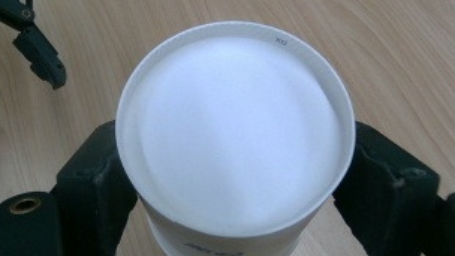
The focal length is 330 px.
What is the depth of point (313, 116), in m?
0.081
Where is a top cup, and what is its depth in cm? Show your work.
Pixel: (232, 139)
Opposite edges: (130, 77), (317, 207)
Apparent size = √((317 - 130)² + (207 - 77)²) = 228 px
Actual size ≈ 5.4 cm
Distance from the camera = focal length × actual size / apparent size = 330 × 5.4 / 228 = 7.8 cm
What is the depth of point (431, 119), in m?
0.269
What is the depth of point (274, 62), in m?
0.087
